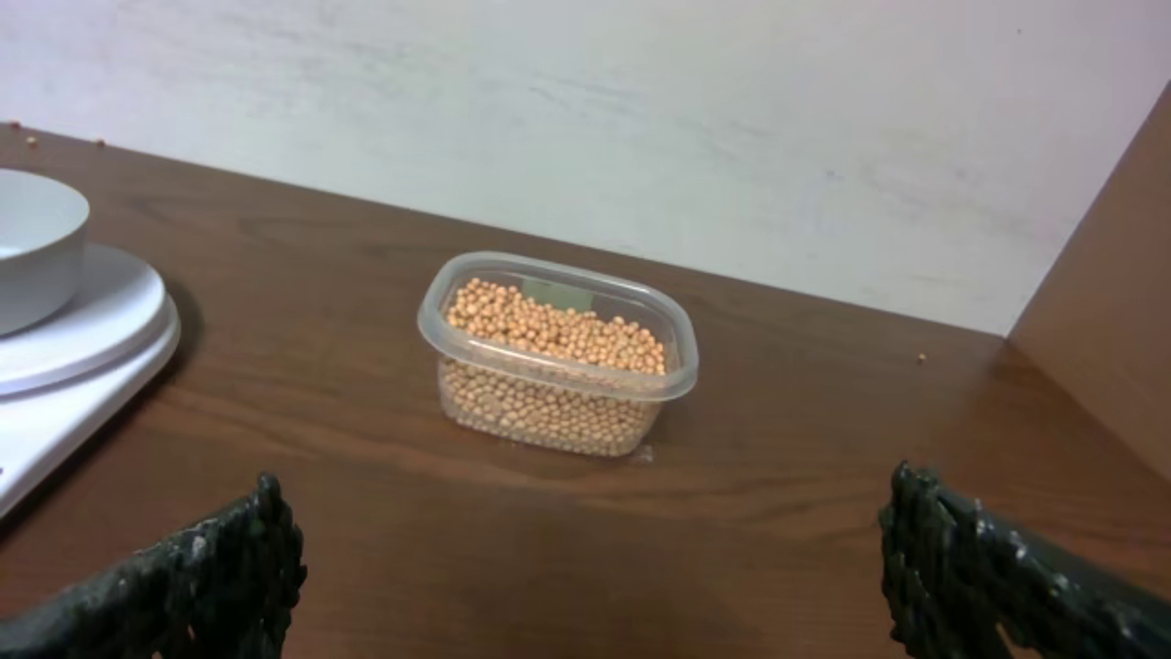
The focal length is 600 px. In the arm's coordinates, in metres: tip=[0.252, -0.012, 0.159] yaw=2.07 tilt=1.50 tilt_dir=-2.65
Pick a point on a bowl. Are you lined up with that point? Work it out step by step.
Bowl: pixel (42, 204)
Going straight down, the gripper lands: below the picture
Error right in the picture ≈ -0.272 m
Error up in the picture ≈ 0.229 m
Picture right, in the arm's axes = (cos(yaw), sin(yaw)) = (cos(2.07), sin(2.07)) = (-0.479, 0.878)
Picture up, in the arm's axes = (-sin(yaw), cos(yaw)) = (-0.878, -0.479)
Move = error right * picture right + error up * picture up = -0.272 * (-0.479, 0.878) + 0.229 * (-0.878, -0.479) = (-0.071, -0.349) m
Target = tip + move = (0.252, -0.012) + (-0.071, -0.349) = (0.181, -0.361) m
Distance to move = sqrt((-0.071)^2 + (-0.349)^2) = 0.356 m
Lined up (within 0.02 m)? 0.356 >= 0.02, so no
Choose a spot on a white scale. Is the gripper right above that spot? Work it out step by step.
White scale: pixel (92, 354)
Going straight down, the gripper lands: below the picture
Error right in the picture ≈ -0.215 m
Error up in the picture ≈ 0.170 m
Picture right, in the arm's axes = (cos(yaw), sin(yaw)) = (cos(2.07), sin(2.07)) = (-0.479, 0.878)
Picture up, in the arm's axes = (-sin(yaw), cos(yaw)) = (-0.878, -0.479)
Move = error right * picture right + error up * picture up = -0.215 * (-0.479, 0.878) + 0.170 * (-0.878, -0.479) = (-0.046, -0.270) m
Target = tip + move = (0.252, -0.012) + (-0.046, -0.270) = (0.206, -0.282) m
Distance to move = sqrt((-0.046)^2 + (-0.270)^2) = 0.274 m
Lined up (within 0.02 m)? 0.274 >= 0.02, so no
